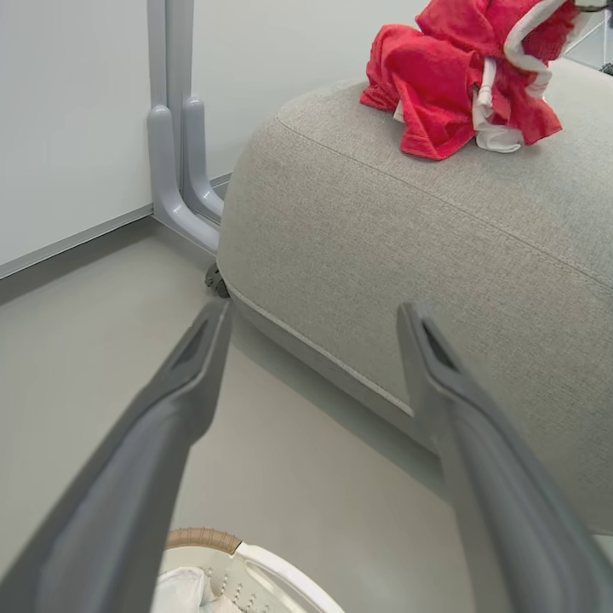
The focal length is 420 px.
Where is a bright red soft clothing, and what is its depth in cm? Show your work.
Position in the image: (455, 93)
Edges: (369, 80), (549, 80)
Size in the image = 549 - 369 = 180 px
Real size ~ 16.5 cm
Depth = focal length * real size / size in the image = 420 * 16.5 / 180 = 38.5 cm
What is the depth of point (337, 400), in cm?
57.3
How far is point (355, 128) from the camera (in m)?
0.407
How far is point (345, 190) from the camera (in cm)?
39.0
